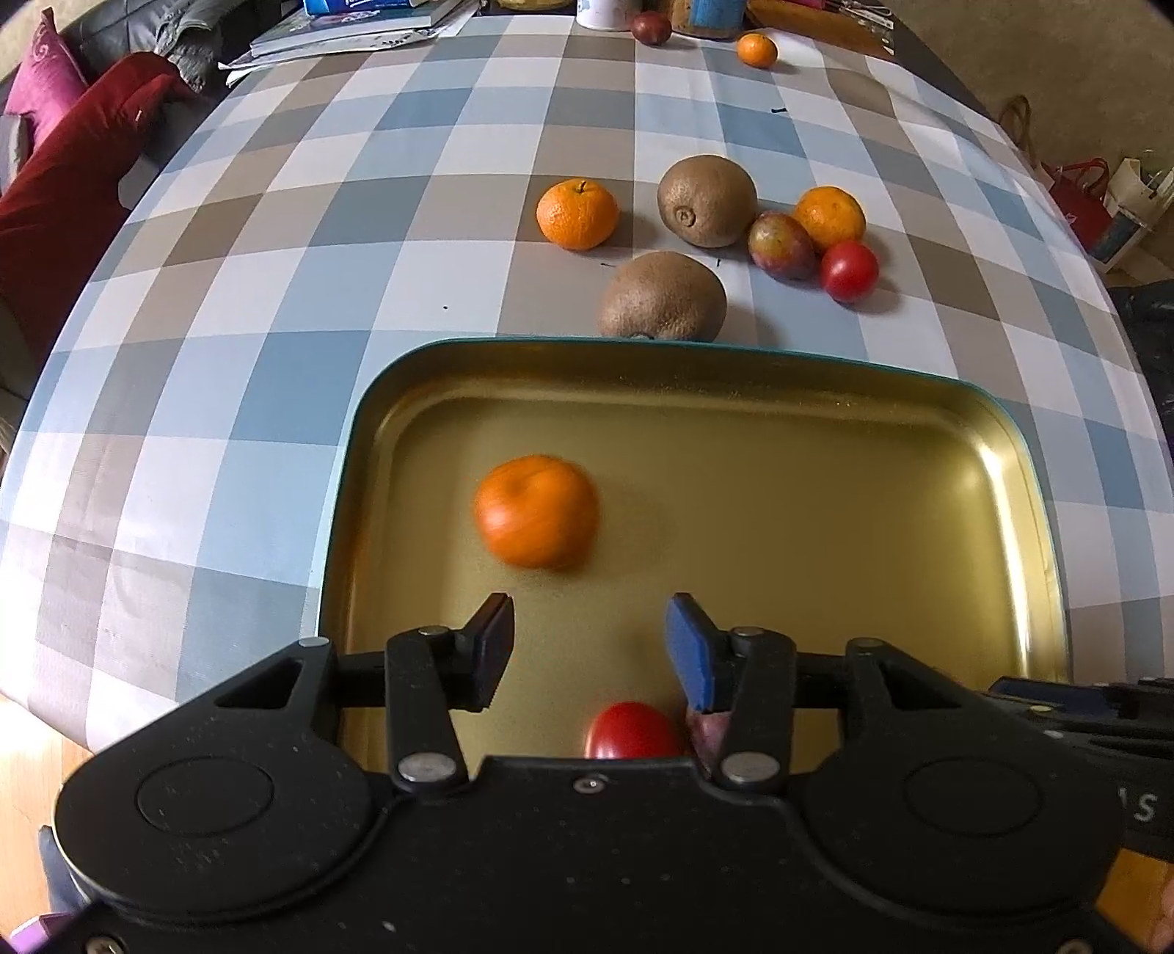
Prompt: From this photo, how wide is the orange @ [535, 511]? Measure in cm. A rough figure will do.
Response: 5cm

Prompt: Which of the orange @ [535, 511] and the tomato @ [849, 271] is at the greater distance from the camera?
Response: the tomato

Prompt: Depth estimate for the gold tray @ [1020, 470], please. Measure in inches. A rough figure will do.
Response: 8in

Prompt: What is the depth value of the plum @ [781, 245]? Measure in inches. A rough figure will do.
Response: 10in

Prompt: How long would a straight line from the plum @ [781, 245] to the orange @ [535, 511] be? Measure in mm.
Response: 191mm

